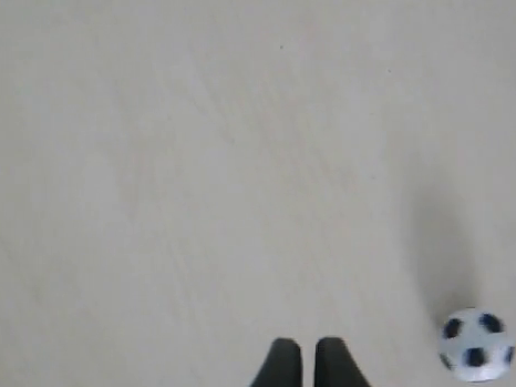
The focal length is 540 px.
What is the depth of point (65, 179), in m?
0.268
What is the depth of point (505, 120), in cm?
28.3
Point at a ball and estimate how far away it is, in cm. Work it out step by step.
Location: (477, 345)
Endpoints: (438, 341), (514, 349)
Size in pixels = sqrt((514 - 438)**2 + (349 - 341)**2) = 76 px
Physical size ~ 3.7 cm
Depth = focal length * physical size / size in pixels = 540 * 3.7 / 76 = 26.3 cm
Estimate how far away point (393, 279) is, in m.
0.282
